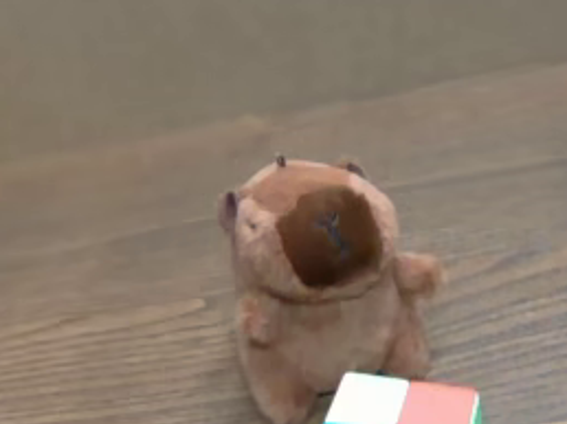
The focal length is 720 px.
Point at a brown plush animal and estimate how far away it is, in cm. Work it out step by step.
Position in the image: (330, 288)
Edges: (237, 297), (440, 270)
Size in pixels = sqrt((440 - 237)^2 + (297 - 270)^2) = 205 px
Physical size: about 8.7 cm
Distance = focal length * physical size / size in pixels = 720 * 8.7 / 205 = 30.6 cm
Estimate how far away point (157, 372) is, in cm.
36.5
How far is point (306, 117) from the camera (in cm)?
59.8
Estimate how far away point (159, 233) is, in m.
0.48
